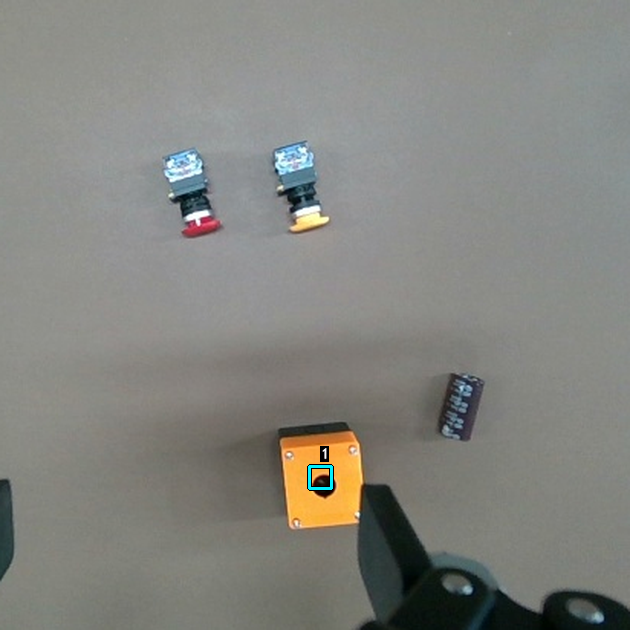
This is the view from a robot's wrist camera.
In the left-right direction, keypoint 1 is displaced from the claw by 0.100 m to the right.
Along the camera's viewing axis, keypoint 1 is 0.560 m out.
